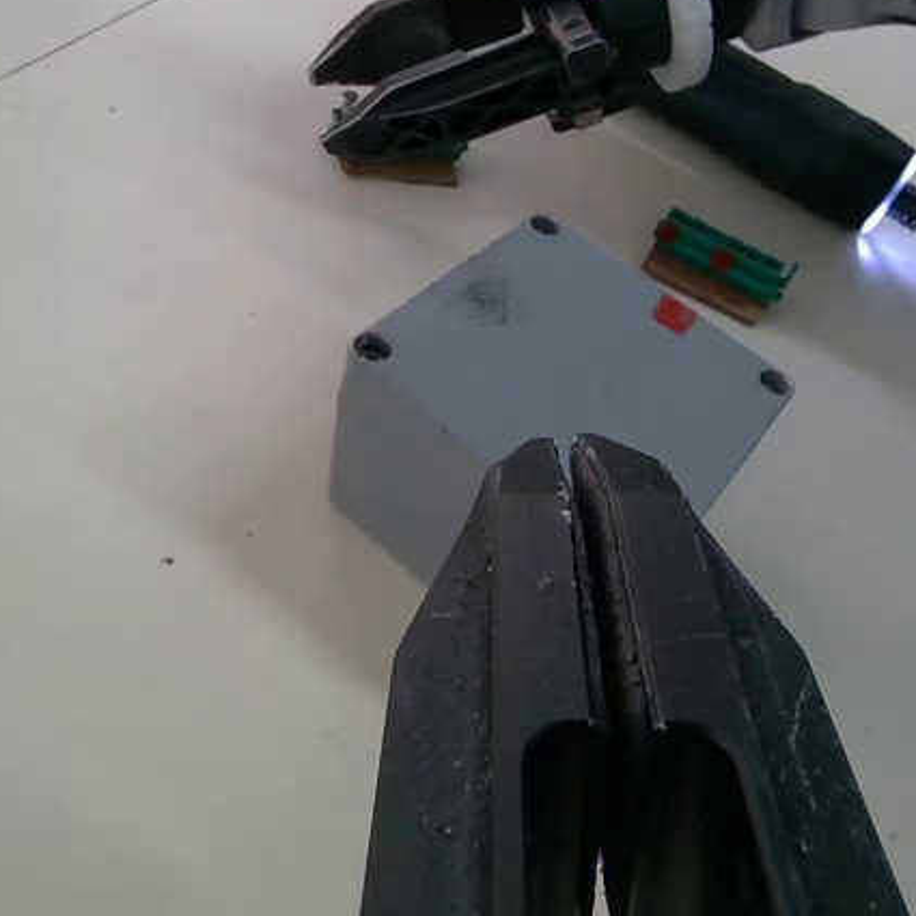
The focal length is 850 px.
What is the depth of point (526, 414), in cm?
17.5
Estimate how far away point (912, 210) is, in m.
0.333
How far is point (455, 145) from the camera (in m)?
0.295
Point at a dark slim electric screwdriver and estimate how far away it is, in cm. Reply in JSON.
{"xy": [785, 123], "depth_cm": 33.0}
